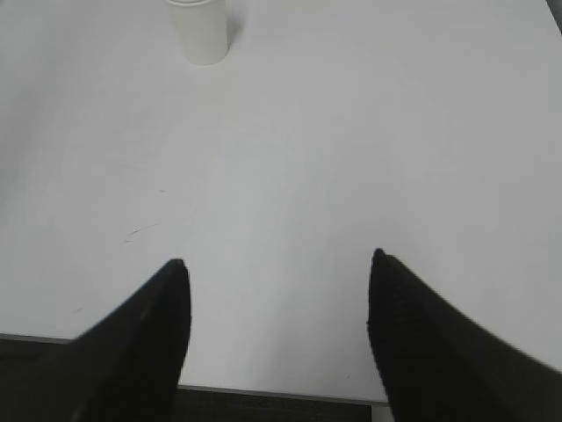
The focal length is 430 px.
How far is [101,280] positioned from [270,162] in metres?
0.184

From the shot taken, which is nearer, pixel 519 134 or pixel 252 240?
pixel 252 240

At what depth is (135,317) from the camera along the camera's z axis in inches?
3.38

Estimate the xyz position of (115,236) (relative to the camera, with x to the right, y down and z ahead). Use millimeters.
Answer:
(-147, 36, 381)

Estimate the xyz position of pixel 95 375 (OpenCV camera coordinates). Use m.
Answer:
(-0.029, 0.028, 0.067)

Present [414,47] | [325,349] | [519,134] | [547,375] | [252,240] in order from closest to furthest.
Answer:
[547,375] → [325,349] → [252,240] → [519,134] → [414,47]

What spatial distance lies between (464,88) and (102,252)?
404 mm

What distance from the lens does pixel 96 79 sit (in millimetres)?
494

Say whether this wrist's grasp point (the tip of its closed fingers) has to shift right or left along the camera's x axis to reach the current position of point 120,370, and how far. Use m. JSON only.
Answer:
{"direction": "left", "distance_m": 0.025}

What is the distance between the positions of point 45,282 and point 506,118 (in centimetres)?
46.1

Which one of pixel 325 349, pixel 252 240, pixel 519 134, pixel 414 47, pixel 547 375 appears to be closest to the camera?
pixel 547 375

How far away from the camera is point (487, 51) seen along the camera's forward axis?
508 millimetres

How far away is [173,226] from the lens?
15.15 inches

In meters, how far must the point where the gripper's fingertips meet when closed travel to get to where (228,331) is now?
0.229

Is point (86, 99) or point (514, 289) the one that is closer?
point (514, 289)

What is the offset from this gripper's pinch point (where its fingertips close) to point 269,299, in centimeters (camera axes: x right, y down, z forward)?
(-1.0, 5.8, 22.4)

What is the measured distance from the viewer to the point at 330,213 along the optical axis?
38.9 cm

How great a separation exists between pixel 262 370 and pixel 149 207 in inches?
7.04

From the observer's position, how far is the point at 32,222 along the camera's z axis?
15.35 inches

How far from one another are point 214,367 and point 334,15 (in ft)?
1.454

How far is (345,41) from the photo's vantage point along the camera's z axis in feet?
1.721

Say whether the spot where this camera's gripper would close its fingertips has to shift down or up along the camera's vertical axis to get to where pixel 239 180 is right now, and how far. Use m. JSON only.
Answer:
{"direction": "up", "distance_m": 0.039}

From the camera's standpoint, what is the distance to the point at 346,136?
440mm

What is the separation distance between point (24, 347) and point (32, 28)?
409mm

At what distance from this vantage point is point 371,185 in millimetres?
405

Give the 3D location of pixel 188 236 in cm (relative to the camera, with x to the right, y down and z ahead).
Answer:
(-8.3, 3.6, 37.9)

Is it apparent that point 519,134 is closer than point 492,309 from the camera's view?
No
